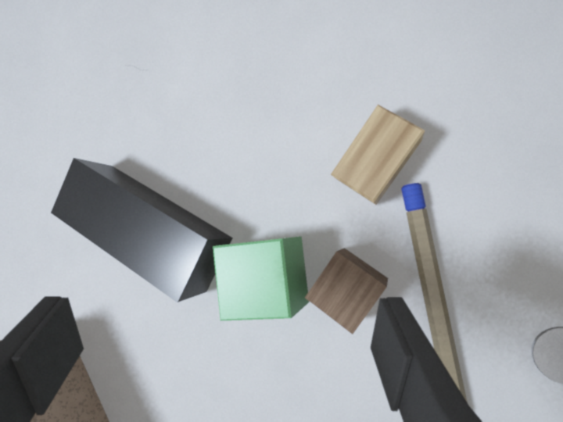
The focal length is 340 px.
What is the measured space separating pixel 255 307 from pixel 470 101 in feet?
0.447

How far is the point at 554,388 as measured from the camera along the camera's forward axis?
145mm

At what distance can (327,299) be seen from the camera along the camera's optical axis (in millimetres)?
151

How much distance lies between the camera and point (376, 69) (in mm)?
174

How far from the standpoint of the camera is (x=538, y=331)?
14.8 centimetres

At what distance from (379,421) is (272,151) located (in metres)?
0.146

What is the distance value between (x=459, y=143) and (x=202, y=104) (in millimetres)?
141

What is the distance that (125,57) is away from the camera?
224 mm

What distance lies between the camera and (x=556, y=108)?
149 mm

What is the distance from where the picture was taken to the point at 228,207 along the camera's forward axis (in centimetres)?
19.6

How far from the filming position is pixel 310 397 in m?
0.177

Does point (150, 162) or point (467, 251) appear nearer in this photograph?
point (467, 251)

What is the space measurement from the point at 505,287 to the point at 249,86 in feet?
0.535

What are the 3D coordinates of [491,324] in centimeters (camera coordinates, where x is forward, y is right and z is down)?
(15.4, 9.4, 5.1)

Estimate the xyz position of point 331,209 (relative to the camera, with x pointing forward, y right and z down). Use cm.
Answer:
(17.8, 2.6, -0.1)

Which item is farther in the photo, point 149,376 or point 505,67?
point 149,376

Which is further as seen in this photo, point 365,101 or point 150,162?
point 150,162
